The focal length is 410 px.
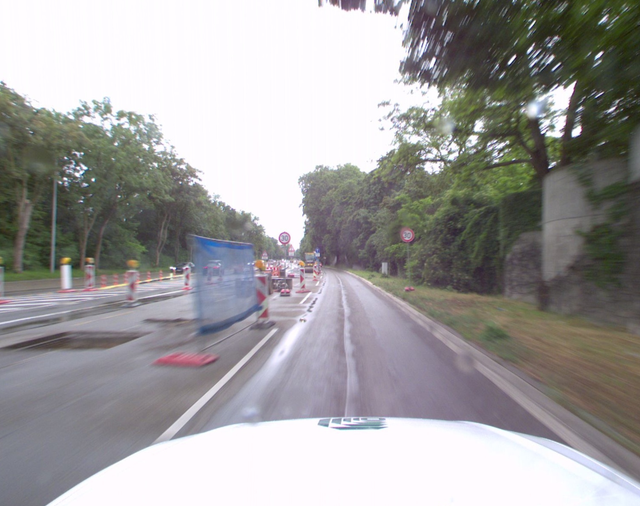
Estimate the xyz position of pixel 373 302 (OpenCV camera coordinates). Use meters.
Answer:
(2.07, 1.85, 15.61)

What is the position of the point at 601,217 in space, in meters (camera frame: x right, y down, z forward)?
(7.39, -0.91, 10.43)

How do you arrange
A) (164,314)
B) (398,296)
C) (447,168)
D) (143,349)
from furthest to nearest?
(447,168) → (398,296) → (164,314) → (143,349)

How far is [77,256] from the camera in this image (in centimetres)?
4222

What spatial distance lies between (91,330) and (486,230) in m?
17.0

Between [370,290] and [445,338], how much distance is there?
14.3 m

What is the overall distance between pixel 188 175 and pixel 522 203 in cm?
4876

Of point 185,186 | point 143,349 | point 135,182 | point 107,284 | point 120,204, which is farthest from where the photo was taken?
point 185,186

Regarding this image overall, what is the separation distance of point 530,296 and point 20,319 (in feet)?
60.7

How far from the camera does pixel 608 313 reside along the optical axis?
1018 centimetres

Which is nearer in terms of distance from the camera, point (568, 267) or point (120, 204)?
point (568, 267)

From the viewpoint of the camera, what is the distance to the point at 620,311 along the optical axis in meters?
10.0

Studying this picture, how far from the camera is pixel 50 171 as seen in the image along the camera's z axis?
109 feet

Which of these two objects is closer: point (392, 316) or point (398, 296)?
point (392, 316)

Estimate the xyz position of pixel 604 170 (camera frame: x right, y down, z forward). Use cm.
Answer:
(743, -212, 1039)

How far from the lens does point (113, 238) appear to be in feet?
150

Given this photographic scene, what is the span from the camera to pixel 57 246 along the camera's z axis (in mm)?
39714

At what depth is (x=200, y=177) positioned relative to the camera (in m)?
58.8

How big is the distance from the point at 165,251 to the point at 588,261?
223 ft

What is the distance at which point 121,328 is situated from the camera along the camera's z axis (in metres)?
10.0

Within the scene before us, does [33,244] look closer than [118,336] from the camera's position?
No

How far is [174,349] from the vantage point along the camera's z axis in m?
7.67

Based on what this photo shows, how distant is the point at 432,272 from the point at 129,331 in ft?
53.8
